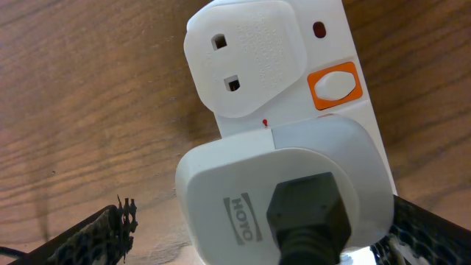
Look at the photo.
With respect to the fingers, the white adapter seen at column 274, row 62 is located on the right.
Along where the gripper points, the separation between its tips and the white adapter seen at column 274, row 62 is twenty-seven millimetres.
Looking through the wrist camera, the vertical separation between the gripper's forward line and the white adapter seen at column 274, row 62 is fifty-six millimetres up.
